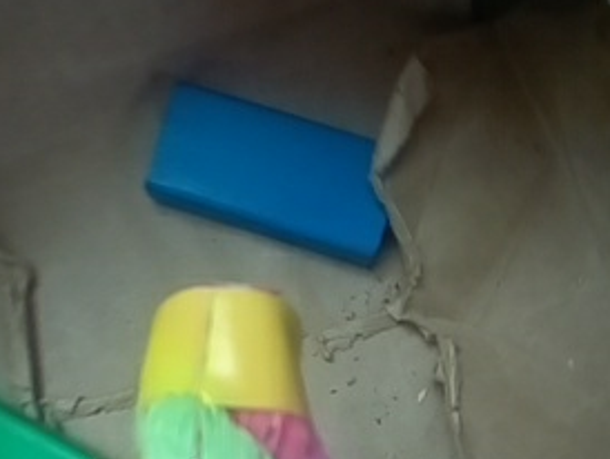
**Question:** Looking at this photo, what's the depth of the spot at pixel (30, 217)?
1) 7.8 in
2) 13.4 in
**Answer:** 1

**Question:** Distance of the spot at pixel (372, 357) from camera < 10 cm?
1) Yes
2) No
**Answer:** 2

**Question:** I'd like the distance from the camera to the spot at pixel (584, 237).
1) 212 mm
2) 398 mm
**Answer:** 1

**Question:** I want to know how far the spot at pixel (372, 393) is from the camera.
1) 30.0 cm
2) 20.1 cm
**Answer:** 2

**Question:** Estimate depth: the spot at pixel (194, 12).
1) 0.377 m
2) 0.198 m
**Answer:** 2

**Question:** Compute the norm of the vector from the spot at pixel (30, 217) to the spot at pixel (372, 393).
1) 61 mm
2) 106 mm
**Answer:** 2

